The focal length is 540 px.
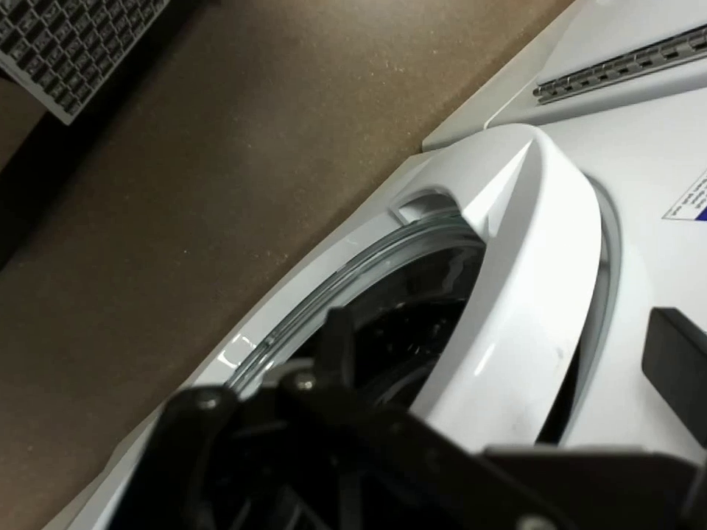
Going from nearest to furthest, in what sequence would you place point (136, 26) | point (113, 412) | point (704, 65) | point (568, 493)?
point (568, 493), point (704, 65), point (136, 26), point (113, 412)

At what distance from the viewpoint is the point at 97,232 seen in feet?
2.89

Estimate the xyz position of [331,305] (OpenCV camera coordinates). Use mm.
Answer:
(-23, 44, 583)

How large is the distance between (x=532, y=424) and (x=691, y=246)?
107 millimetres

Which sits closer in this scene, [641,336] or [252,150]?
[641,336]

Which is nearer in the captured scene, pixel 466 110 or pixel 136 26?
pixel 136 26

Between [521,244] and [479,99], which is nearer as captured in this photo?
[521,244]

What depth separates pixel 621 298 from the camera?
22.9 centimetres

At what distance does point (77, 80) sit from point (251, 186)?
0.35 m

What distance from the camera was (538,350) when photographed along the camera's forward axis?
205 millimetres

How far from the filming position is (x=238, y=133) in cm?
90.1

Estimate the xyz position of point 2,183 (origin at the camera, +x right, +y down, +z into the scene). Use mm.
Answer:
(-485, -113, 794)

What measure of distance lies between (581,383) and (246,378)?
1.426 ft

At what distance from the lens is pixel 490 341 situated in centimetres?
20.1

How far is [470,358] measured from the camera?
198mm

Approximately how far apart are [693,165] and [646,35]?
18.2 cm

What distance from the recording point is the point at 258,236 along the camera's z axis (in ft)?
3.06

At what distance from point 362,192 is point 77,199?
1.470ft

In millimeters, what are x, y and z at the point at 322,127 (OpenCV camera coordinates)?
(-52, -234, 927)

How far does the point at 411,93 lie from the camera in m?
0.95

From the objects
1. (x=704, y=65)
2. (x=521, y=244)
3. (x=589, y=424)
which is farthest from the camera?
(x=704, y=65)

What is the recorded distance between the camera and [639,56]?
39.5 centimetres

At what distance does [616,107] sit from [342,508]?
1.402 ft
